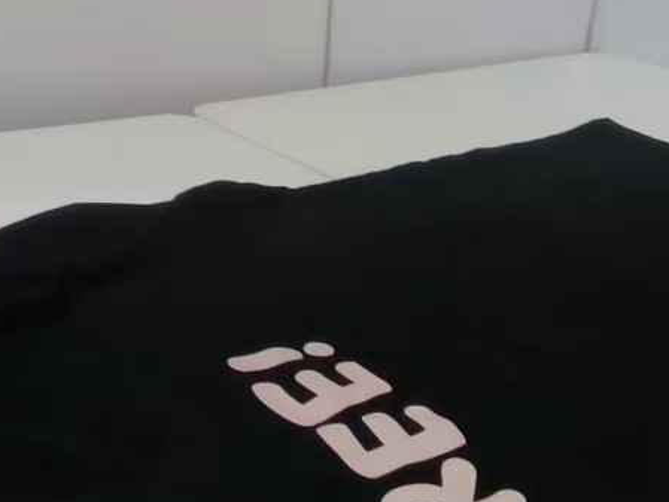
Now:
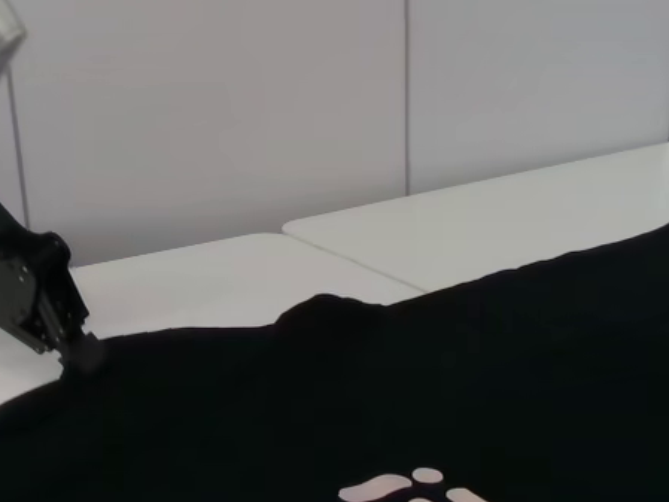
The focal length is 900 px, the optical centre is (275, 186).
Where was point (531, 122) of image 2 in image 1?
[452, 22]
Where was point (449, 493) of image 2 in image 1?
[338, 366]
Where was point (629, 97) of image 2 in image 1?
[550, 4]
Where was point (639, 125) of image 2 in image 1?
[557, 34]
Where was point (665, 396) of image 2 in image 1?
[556, 285]
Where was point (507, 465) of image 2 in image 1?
[397, 342]
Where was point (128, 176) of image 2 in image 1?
[32, 45]
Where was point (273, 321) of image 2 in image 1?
[170, 199]
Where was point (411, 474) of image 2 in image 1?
[303, 347]
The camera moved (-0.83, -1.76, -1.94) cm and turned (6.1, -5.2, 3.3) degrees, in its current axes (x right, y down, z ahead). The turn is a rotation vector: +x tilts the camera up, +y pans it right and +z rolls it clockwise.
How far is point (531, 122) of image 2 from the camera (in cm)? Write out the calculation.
Same point in image 1: (452, 22)
Lens distortion: small
With the camera's turn undone = (452, 22) rotated by (-6.1, 5.2, -3.3) degrees = (528, 105)
Parallax in y = 105 - 122 = -17 px
Pixels from centre = 105 - 186 = -81 px
Depth = (focal length * move down - pixels from centre * move ahead) / parallax = (900 * (-1.76) - (-81) * (-1.94)) / (-17) = (-1584 - 157.14) / (-17) = -1741.14 / (-17) = 102.4 cm
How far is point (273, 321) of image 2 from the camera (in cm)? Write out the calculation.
Same point in image 1: (170, 199)
Lens distortion: small
With the camera's turn undone = (170, 199) rotated by (-6.1, 5.2, -3.3) degrees = (255, 299)
Parallax in y = 299 - 321 = -22 px
Pixels from centre = 299 - 186 = 113 px
Depth = (focal length * move down - pixels from centre * move ahead) / parallax = (900 * (-1.76) - 113 * (-1.94)) / (-22) = (-1584 - (-219.22)) / (-22) = -1364.78 / (-22) = 62.0 cm
